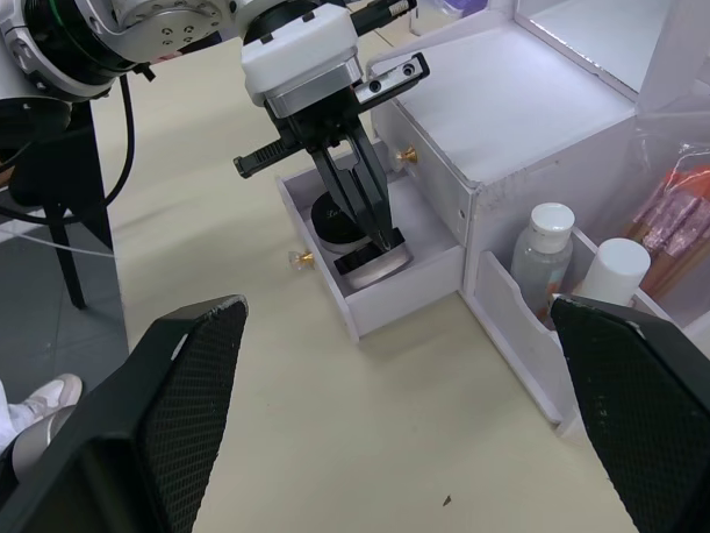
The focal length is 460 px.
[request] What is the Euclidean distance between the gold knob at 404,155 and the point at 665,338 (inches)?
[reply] It comes to 10.4 inches.
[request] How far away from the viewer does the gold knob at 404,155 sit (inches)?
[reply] It's roughly 12.6 inches from the lens.
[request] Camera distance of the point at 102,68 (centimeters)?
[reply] The depth is 27.9 centimeters.
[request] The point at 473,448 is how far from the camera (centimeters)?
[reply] Approximately 28.5 centimeters.
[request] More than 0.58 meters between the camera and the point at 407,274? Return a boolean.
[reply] false
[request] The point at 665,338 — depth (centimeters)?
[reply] 7.2 centimeters.
